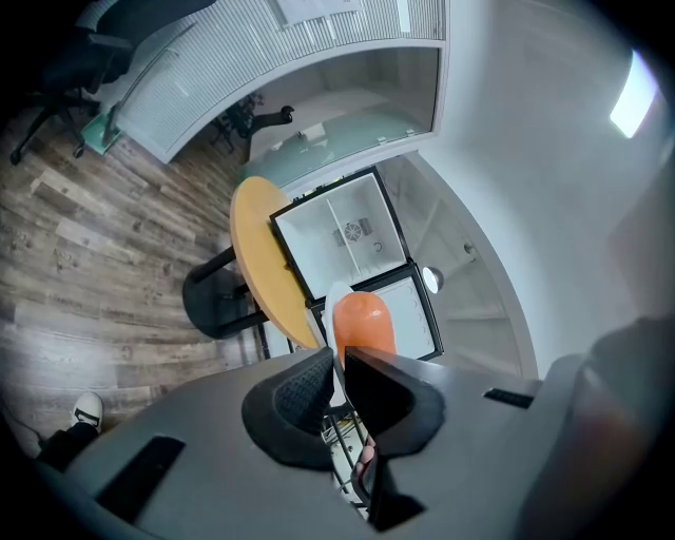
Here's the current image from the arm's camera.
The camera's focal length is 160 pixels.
Operator: How much deeper does pixel 430,205 sit in the image than pixel 276,364? (in cm)
Robot: 273.8
Operator: Find the orange food. Give the pixel, then the depth in cm. Don't guess: give n/a if it isn't shown.
Robot: 363,323, 11.1 cm
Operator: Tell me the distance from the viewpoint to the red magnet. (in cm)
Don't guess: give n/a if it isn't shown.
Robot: n/a
Operator: What's the z-distance of pixel 300,330 from the camera? (in cm)
Robot: 53.9
